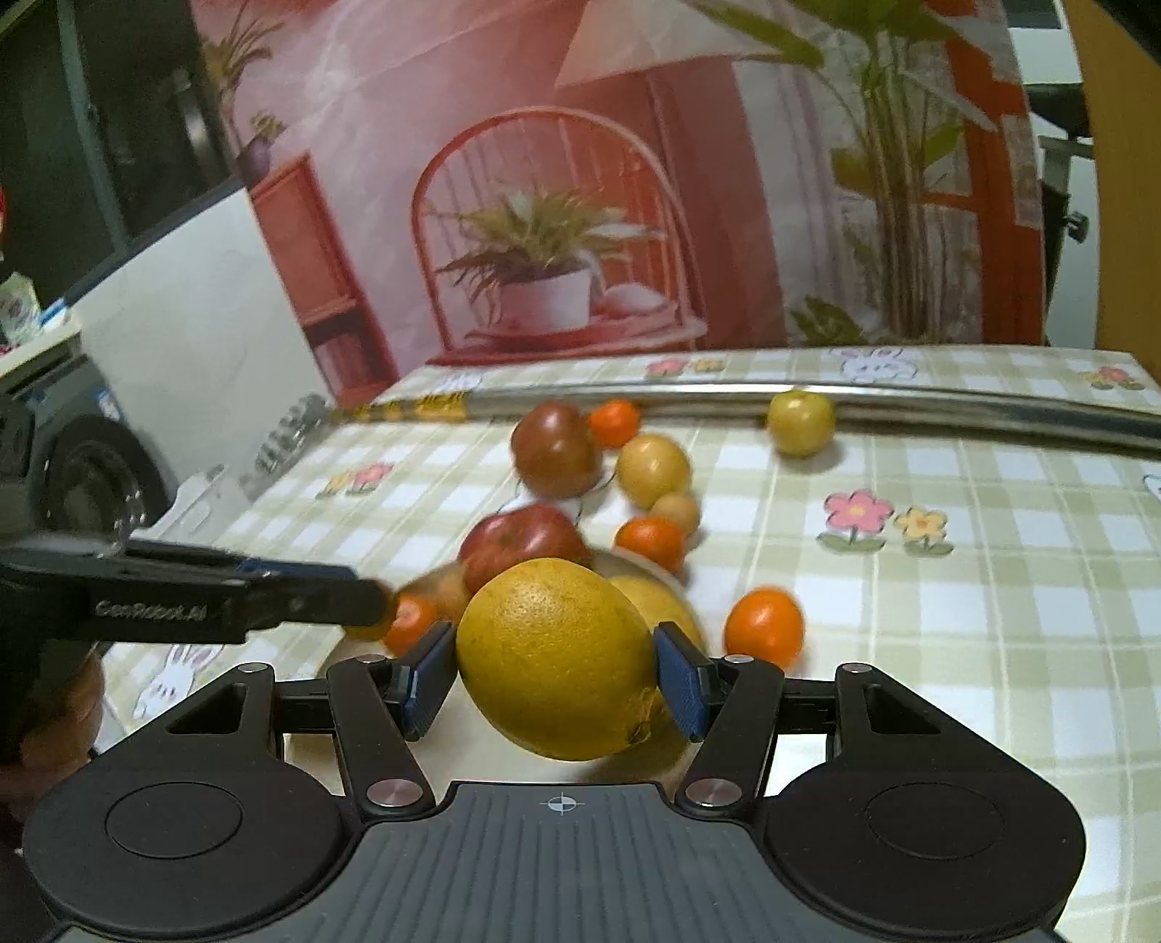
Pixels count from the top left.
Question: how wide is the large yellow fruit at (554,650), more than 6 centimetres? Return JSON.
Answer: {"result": false}

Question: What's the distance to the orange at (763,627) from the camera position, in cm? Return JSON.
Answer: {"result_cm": 20.5}

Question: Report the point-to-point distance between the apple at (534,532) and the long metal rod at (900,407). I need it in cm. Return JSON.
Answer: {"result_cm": 26.5}

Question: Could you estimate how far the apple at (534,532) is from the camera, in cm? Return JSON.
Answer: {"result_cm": 24.9}

